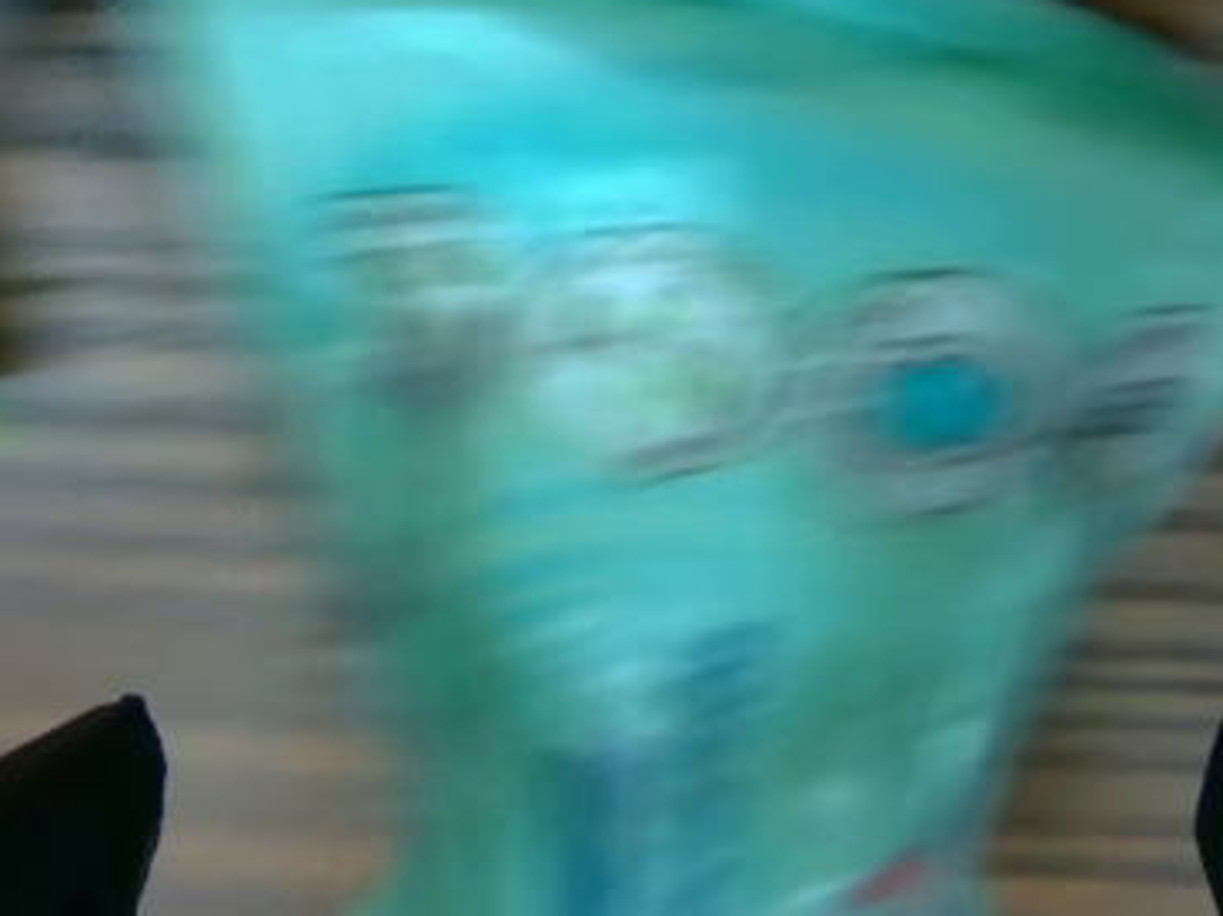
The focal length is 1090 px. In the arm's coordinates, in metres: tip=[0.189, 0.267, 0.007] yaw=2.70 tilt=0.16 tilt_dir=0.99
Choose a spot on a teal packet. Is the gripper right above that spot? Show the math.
Teal packet: at (793, 272)
Going straight down, the gripper lands at: (679, 762)
Error right in the picture ≈ 0.006 m
Error up in the picture ≈ 0.050 m
Picture right, in the arm's axes = (cos(yaw), sin(yaw)) = (cos(2.70), sin(2.70)) = (-0.904, 0.427)
Picture up, in the arm's axes = (-sin(yaw), cos(yaw)) = (-0.427, -0.904)
Move = error right × picture right + error up × picture up = 0.006 × (-0.904, 0.427) + 0.050 × (-0.427, -0.904) = (-0.027, -0.043) m
Target = tip + move = (0.189, 0.267) + (-0.027, -0.043) = (0.162, 0.224) m
Distance to move = √((-0.027)² + (-0.043)²) = 0.051 m
Lined up (within 0.02 m)? 0.051 ≥ 0.02, so no
